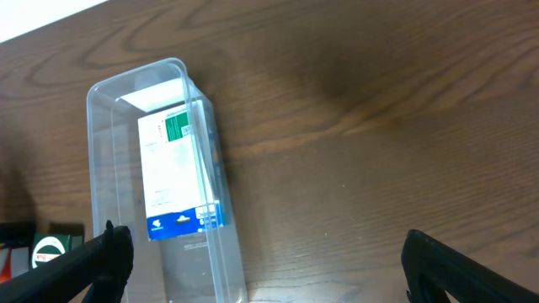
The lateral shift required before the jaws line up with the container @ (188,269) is 10.6 centimeters to the left.
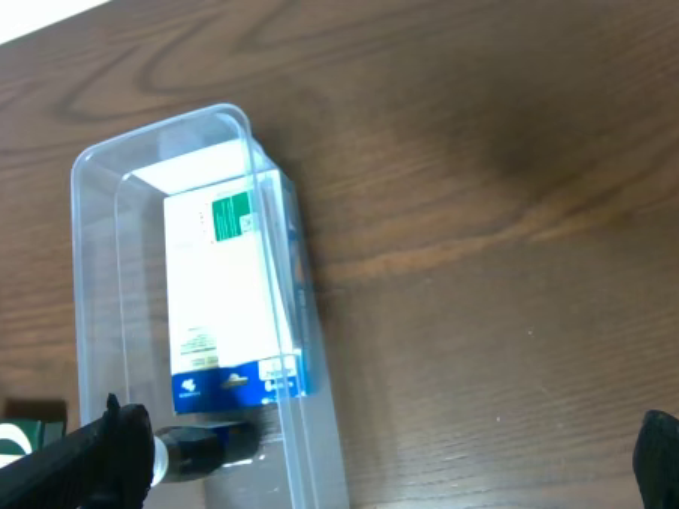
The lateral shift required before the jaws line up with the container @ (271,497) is 9.0 centimeters to the left.
